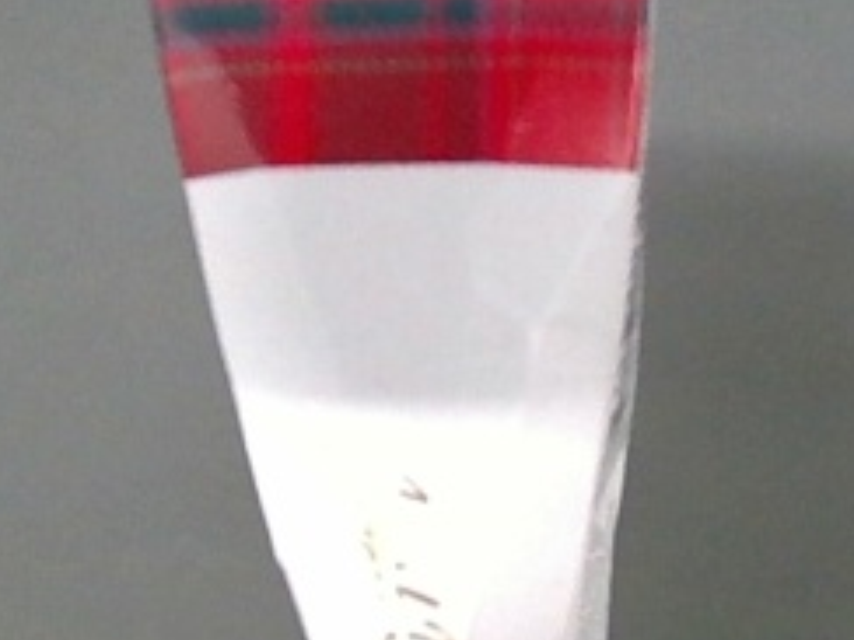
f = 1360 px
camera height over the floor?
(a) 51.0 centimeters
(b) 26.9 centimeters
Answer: (a) 51.0 centimeters
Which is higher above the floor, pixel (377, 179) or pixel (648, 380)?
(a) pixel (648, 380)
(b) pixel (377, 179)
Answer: (b) pixel (377, 179)
